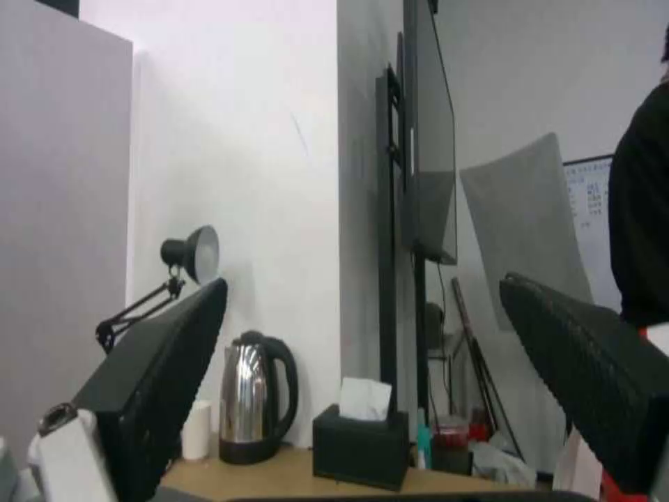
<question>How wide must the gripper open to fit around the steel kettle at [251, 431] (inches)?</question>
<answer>roughly 7.5 in</answer>
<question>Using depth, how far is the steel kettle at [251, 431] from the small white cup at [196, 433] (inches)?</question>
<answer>roughly 5.4 in</answer>
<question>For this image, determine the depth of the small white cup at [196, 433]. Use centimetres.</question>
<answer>roughly 82.3 cm</answer>
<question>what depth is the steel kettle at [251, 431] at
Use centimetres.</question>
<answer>roughly 82.0 cm</answer>
